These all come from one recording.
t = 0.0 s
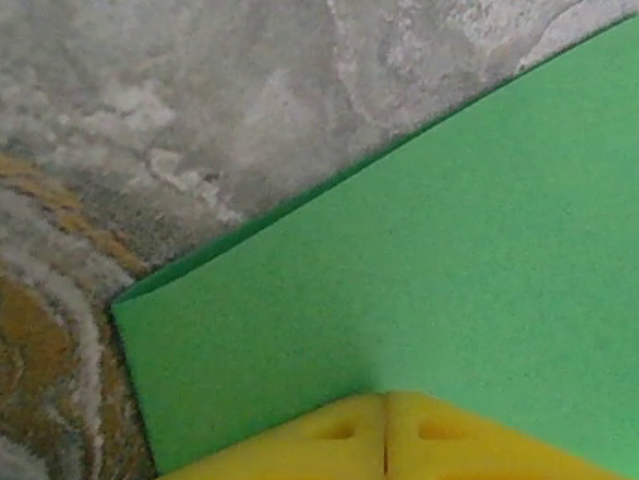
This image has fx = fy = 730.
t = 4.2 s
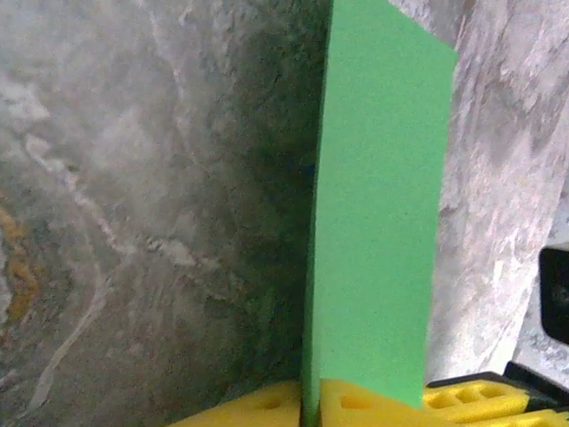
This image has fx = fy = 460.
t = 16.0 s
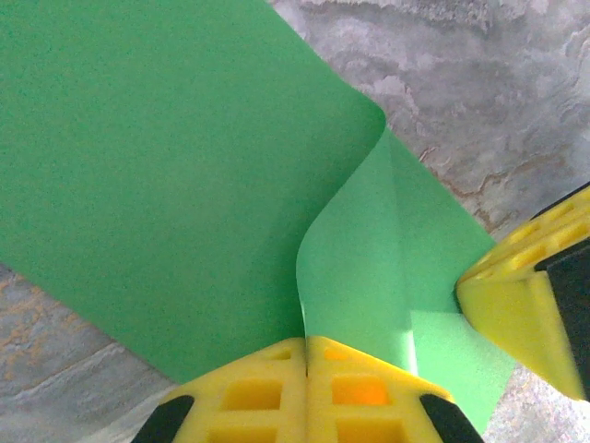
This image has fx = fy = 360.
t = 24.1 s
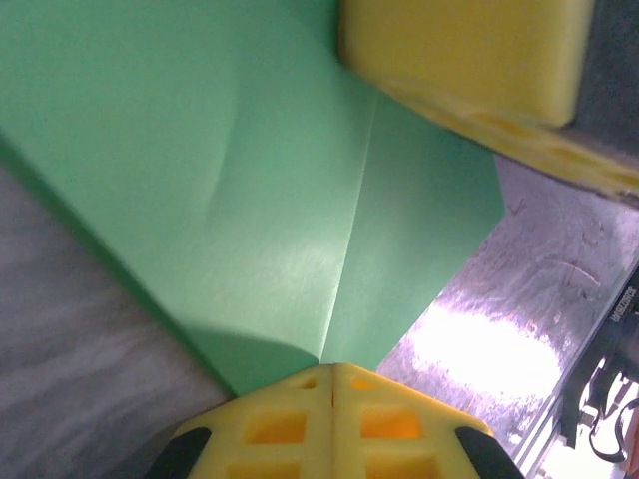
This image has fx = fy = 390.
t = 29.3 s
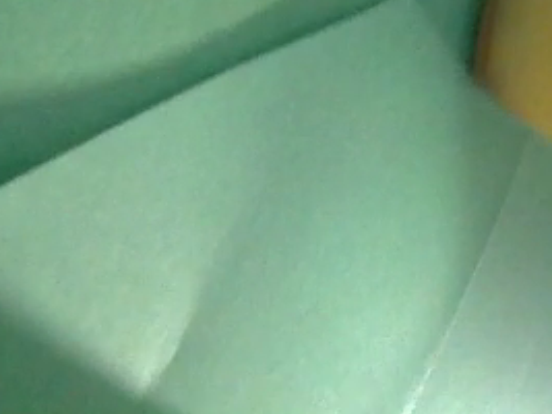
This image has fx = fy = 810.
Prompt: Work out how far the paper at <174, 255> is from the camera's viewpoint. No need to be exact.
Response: Roughly 7 centimeters.

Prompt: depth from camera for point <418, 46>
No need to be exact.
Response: Roughly 8 centimeters.

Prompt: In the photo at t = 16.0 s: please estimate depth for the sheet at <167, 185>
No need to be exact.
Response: Somewhere near 9 centimeters.

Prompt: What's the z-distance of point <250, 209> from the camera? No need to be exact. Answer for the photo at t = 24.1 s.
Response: Looks like 7 centimeters.

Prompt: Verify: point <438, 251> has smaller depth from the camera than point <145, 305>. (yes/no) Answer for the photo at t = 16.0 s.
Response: no

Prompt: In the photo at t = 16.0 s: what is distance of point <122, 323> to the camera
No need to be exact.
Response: Point <122, 323> sits about 9 centimeters away.

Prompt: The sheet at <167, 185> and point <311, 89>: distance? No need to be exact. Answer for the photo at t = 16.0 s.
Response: Roughly 5 centimeters.

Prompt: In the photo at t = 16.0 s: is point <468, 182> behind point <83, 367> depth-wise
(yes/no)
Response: yes

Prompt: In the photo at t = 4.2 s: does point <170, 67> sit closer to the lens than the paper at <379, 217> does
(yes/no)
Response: yes

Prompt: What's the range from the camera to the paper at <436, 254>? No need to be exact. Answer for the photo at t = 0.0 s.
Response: Around 9 centimeters.

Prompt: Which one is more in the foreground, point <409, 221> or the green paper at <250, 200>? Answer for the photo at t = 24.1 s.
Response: The green paper at <250, 200> is closer to the camera.

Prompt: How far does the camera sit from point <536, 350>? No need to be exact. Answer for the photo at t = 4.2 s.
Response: Approximately 61 centimeters.

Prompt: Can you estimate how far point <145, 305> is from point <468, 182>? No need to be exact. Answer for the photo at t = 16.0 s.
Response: It's about 11 centimeters.

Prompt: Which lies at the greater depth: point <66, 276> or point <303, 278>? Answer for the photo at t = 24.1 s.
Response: I think point <303, 278>.

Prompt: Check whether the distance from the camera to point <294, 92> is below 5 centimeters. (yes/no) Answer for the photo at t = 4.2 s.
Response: no

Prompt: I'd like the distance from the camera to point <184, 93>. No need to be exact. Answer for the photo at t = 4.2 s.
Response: Around 7 centimeters.

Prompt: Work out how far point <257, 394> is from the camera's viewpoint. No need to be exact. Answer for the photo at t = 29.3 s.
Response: 8 centimeters, roughly.

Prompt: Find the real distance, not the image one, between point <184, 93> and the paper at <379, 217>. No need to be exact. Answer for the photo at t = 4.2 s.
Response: It's about 7 centimeters.

